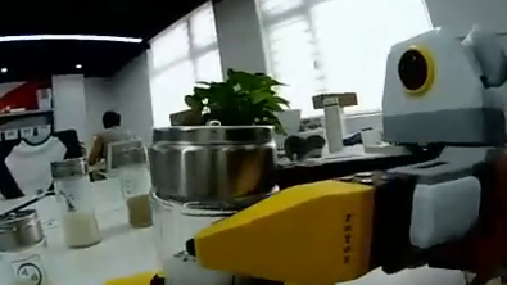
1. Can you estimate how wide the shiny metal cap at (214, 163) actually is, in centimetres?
Close to 2.1 centimeters.
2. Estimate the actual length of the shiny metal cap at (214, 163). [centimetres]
Around 3.9 centimeters, longest side.
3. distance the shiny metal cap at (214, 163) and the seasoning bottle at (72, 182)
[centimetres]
About 30.2 centimeters apart.
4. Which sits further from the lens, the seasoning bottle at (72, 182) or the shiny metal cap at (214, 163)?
The seasoning bottle lies farther out.
